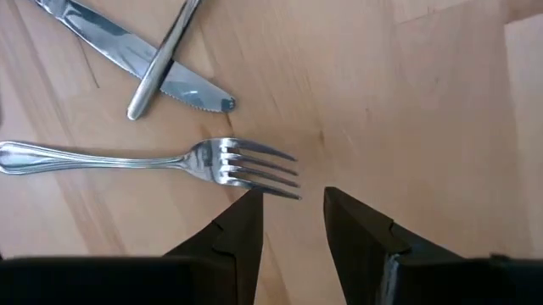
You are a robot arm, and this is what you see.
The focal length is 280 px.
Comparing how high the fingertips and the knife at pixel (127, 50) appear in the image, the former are lower.
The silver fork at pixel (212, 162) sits 2.6 inches from the gripper's fingertips.
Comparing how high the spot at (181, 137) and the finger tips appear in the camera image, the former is higher.
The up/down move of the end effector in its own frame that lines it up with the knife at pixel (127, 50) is 2.1 inches up.
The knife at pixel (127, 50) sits 4.8 inches from the gripper's fingertips.
